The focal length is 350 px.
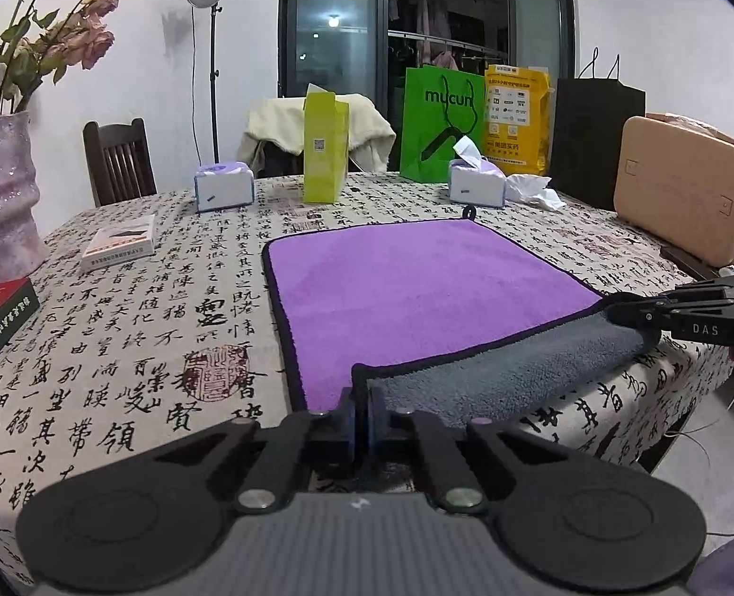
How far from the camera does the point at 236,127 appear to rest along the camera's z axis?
1694mm

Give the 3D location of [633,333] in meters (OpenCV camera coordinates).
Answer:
(0.204, 0.025, 0.213)

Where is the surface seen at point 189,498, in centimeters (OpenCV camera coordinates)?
(-3.3, 3.7, 5.2)

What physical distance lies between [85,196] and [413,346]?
95.3cm

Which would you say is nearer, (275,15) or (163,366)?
(163,366)

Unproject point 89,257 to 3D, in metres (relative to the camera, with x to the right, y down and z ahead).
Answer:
(-0.333, -0.052, 0.327)

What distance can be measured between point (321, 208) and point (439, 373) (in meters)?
0.41

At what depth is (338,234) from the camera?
40.1 cm

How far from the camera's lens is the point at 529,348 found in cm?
20.2

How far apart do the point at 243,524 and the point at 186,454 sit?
32 mm

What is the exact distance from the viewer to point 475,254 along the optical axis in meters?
0.36

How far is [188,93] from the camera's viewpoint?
4.734 ft

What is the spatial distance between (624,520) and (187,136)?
78.64 inches

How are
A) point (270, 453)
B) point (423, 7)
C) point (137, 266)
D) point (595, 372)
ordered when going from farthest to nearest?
point (423, 7) → point (137, 266) → point (595, 372) → point (270, 453)

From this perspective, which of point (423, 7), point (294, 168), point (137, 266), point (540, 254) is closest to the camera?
point (137, 266)

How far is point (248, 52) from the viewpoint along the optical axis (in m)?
1.55

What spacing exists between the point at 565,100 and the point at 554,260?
0.68 meters

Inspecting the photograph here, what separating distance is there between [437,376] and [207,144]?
6.162 ft

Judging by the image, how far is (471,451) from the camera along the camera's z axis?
0.08 m

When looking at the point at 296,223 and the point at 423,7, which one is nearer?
the point at 296,223

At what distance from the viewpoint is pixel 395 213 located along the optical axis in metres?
0.51

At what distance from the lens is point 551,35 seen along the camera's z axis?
200.8 cm

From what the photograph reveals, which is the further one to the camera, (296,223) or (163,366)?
(296,223)
